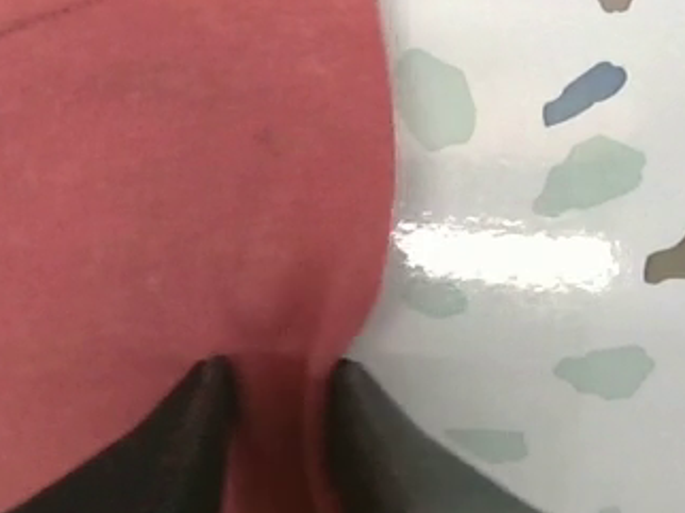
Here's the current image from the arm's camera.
1. Quick one: depth of the point at <492, 354>? Tell me briefly.
The estimated depth of the point at <492, 354> from the camera is 15.4 centimeters.
2. Quick one: depth of the point at <330, 392>? Tell me briefly.
The estimated depth of the point at <330, 392> from the camera is 14.1 centimeters.
3. Quick one: depth of the point at <337, 18>? Tell me briefly.
The estimated depth of the point at <337, 18> from the camera is 14.4 centimeters.
4. Quick one: depth of the point at <152, 103>? Tell me briefly.
The estimated depth of the point at <152, 103> from the camera is 14.2 centimeters.
5. Quick one: depth of the point at <405, 311>? Tell me briefly.
The estimated depth of the point at <405, 311> from the camera is 15.3 centimeters.
6. Quick one: depth of the point at <145, 367>? Tell me briefly.
The estimated depth of the point at <145, 367> from the camera is 14.4 centimeters.
7. What's the distance from my viewpoint to the point at <511, 230>? Tell me briefly.
The point at <511, 230> has a depth from the camera of 15.3 centimeters.
8. Calculate the distance from the point at <511, 230> to the point at <145, 367>. Tell me briefly.
Straight-line distance, the point at <511, 230> to the point at <145, 367>: 6.9 centimeters.
